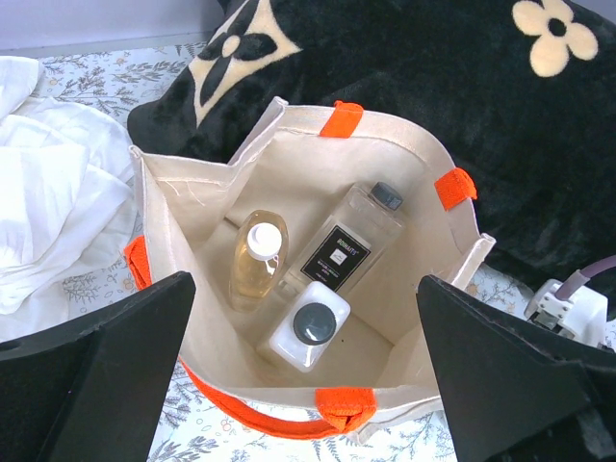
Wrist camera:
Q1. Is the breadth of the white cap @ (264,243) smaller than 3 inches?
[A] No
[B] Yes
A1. B

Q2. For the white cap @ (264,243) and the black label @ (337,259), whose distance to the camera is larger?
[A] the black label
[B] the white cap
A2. A

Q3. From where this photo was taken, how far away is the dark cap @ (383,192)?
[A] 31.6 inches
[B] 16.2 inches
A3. B

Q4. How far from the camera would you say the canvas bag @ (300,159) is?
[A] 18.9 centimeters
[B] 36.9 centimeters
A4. B

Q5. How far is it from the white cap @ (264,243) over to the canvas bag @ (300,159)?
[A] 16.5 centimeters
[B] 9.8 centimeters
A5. B

